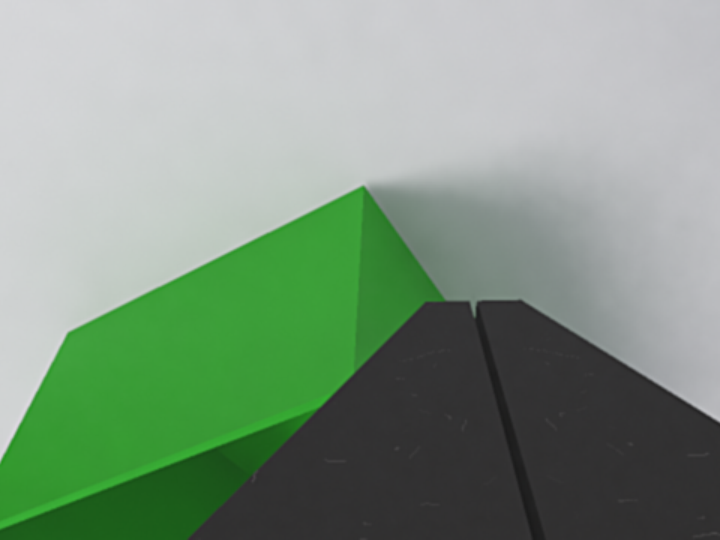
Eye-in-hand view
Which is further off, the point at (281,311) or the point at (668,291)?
point at (668,291)

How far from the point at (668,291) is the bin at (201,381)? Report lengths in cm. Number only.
17.9

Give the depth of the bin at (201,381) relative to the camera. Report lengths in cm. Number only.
19.6

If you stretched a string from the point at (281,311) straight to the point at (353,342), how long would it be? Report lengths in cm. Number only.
3.7

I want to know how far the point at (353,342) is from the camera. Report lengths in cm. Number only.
17.0

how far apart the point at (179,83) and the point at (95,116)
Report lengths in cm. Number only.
3.1

